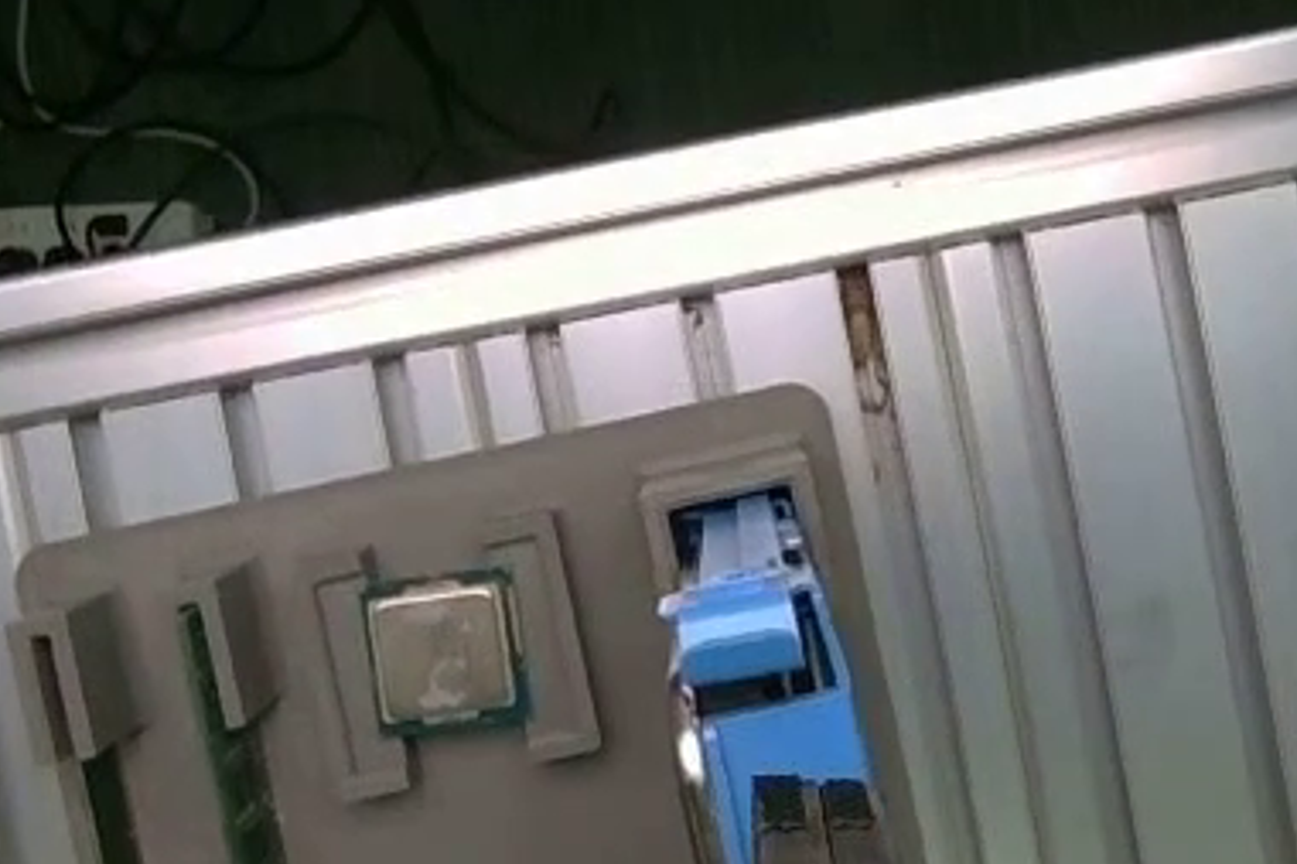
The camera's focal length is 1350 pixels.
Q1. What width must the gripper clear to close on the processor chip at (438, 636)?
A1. 0.035 m

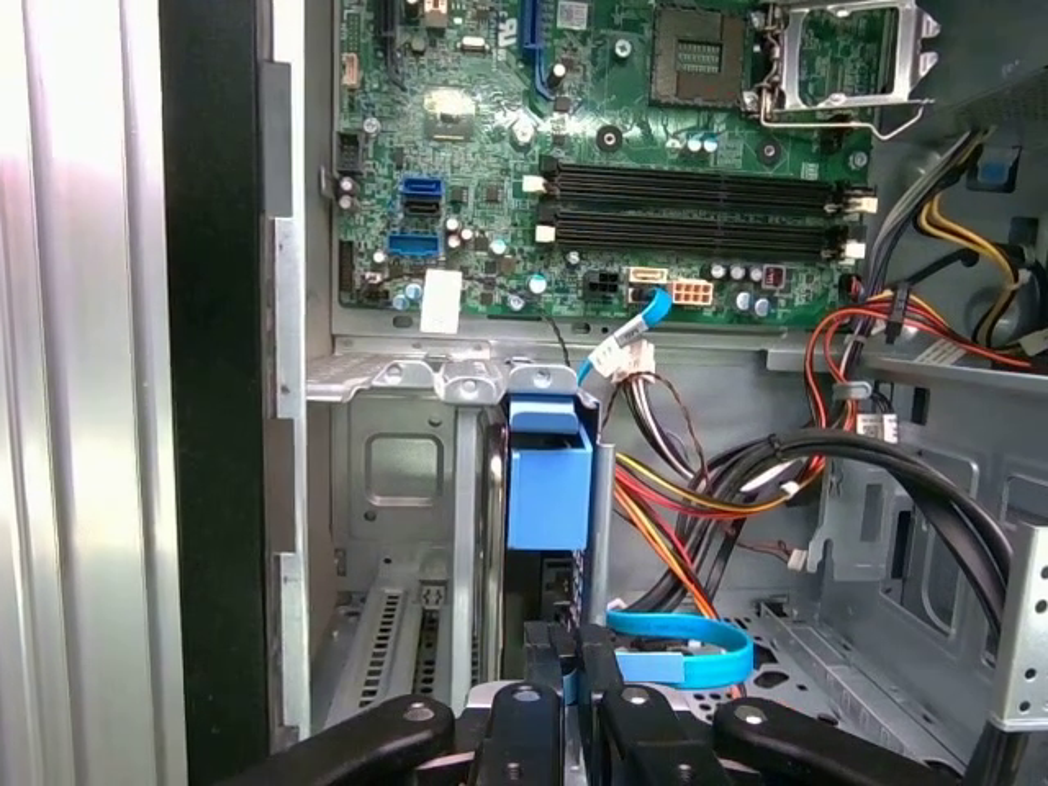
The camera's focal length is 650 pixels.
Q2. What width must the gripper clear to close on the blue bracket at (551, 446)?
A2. 0.021 m

